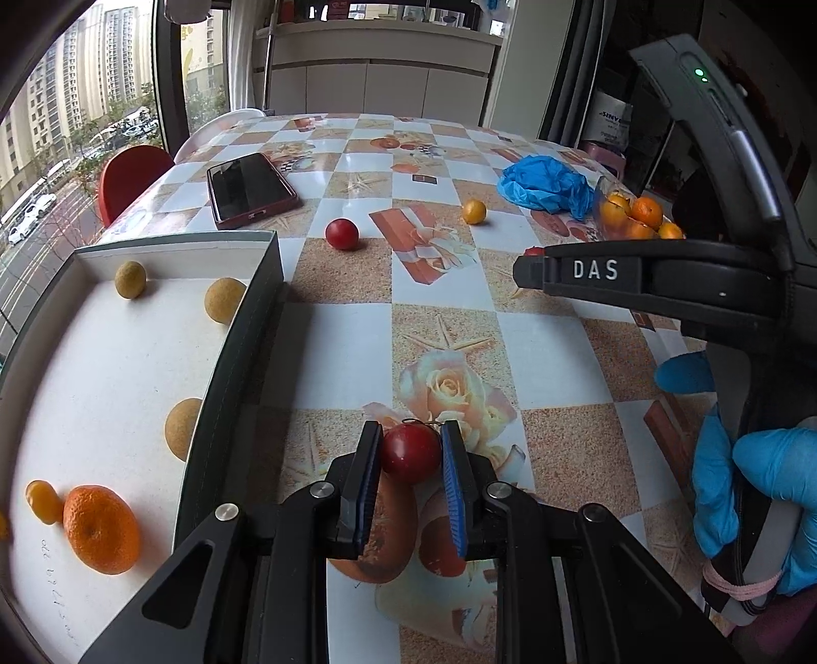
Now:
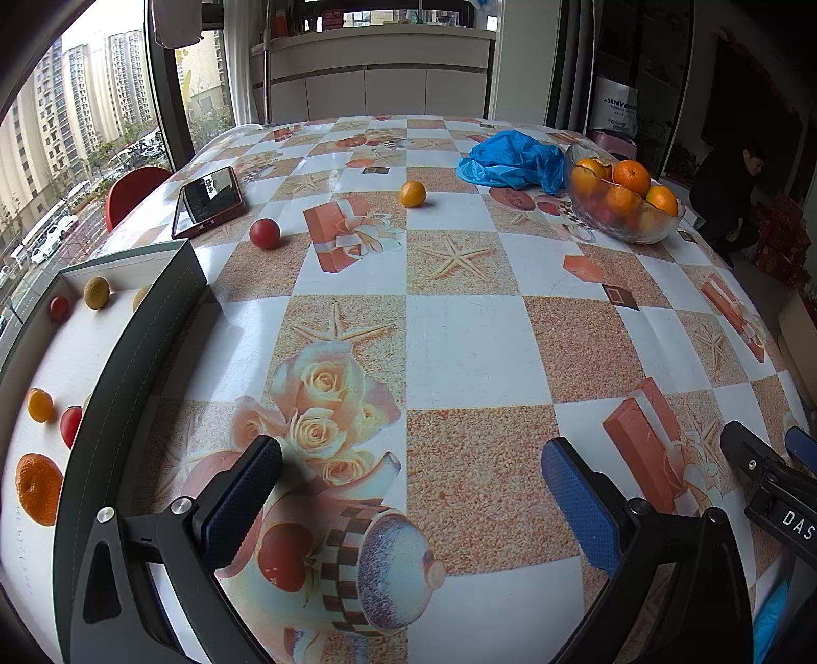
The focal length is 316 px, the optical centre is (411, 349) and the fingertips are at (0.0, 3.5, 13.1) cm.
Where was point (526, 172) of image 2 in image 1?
[561, 199]
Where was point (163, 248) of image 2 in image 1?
[228, 237]
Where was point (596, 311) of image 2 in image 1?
[628, 332]
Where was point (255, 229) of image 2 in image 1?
[333, 228]
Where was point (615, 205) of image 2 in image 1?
[634, 238]
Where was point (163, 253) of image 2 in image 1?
[232, 242]
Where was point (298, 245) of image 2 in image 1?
[379, 250]
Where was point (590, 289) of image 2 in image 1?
[622, 313]
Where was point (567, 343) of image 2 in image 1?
[614, 357]
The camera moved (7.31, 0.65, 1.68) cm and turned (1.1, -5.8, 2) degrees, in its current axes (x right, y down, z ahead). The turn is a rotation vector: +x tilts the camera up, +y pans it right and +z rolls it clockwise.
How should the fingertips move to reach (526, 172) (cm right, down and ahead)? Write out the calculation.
Match in image 1: (561, 199)
Lens distortion: too large to triangulate
Depth by eye ≈ 25.3 cm
Right of the camera ≈ 11.0 cm
Down from the camera ≈ -16.9 cm
Offset = (right, down, depth) - fingertips = (11.0, -16.9, 25.3) - (0.0, 3.5, 13.1) = (11.0, -20.4, 12.2) cm
Between the fingers? no
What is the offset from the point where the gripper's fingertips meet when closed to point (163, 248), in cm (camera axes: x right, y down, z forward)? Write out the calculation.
Match in image 1: (228, 237)
Lens distortion: too large to triangulate
Depth by eye ≈ 15.1 cm
Right of the camera ≈ -16.3 cm
Down from the camera ≈ -6.6 cm
Offset = (right, down, depth) - fingertips = (-16.3, -6.6, 15.1) - (0.0, 3.5, 13.1) = (-16.3, -10.1, 2.0) cm
Between the fingers? no
